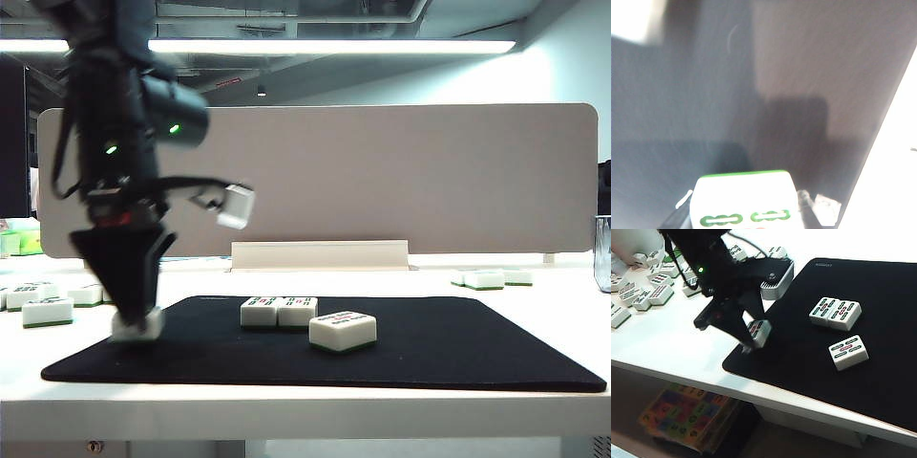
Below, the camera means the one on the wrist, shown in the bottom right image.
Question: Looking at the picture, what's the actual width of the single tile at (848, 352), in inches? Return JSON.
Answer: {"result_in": 1.7}

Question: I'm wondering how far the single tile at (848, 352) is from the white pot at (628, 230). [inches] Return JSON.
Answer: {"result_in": 30.2}

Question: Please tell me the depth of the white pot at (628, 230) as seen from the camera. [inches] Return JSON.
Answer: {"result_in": 38.6}

